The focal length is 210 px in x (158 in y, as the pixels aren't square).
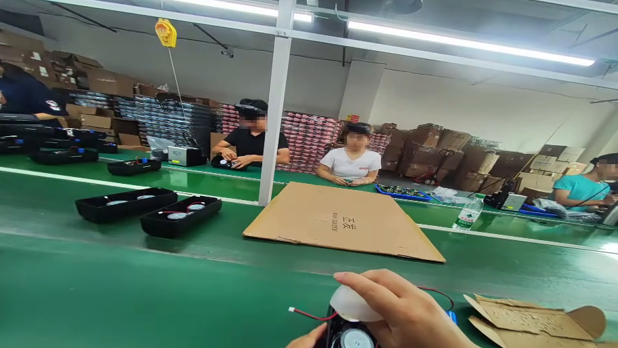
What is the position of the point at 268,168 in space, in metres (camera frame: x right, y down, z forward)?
(-0.151, -0.026, 0.831)

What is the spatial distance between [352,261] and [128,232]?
0.650 m

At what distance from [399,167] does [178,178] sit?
5.164m

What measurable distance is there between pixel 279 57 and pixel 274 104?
0.576ft

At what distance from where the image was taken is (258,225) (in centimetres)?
68.6

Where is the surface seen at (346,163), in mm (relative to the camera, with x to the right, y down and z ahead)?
(282, -99, 1591)

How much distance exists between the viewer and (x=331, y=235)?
670 mm

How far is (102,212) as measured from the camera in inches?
26.87

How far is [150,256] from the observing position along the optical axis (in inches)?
20.48

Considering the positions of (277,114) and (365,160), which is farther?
(365,160)

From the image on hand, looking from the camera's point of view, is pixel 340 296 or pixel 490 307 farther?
pixel 490 307

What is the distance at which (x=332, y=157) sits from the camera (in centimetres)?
160.7

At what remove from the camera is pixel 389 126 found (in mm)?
5599

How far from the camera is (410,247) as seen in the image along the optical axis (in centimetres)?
63.8

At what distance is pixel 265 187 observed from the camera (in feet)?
2.836

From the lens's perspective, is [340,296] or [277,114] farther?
[277,114]

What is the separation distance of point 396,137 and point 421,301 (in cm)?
574.2

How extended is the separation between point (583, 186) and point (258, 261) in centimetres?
295.4

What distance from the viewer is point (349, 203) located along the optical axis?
99.6 centimetres

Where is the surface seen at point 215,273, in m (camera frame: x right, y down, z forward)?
(-0.211, 0.299, 0.476)

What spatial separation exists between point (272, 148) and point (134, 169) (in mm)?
922

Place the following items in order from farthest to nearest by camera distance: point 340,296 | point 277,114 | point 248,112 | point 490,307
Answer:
1. point 248,112
2. point 277,114
3. point 490,307
4. point 340,296

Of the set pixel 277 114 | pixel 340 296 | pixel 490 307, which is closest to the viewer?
pixel 340 296
